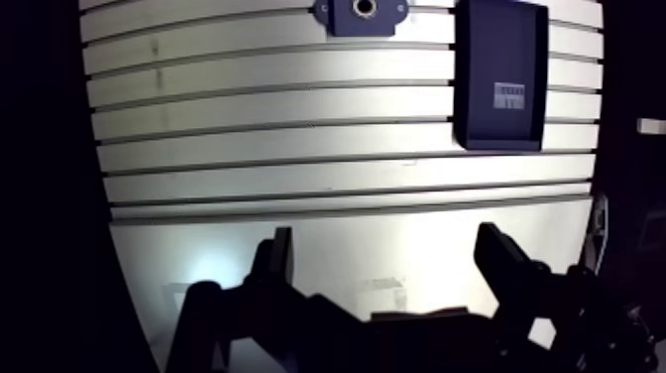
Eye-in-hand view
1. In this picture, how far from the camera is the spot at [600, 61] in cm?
I'd estimate 46.4 cm.
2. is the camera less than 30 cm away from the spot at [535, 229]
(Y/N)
N.
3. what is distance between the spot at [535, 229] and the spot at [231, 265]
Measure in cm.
Around 48.5 cm, point to point.
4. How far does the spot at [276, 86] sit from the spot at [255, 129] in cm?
It's about 6.4 cm.
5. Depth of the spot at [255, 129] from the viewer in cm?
I'd say 50.3 cm.
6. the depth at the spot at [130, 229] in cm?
It's roughly 53.4 cm from the lens.
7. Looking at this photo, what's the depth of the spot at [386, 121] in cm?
The camera is 50.1 cm from the spot at [386, 121].
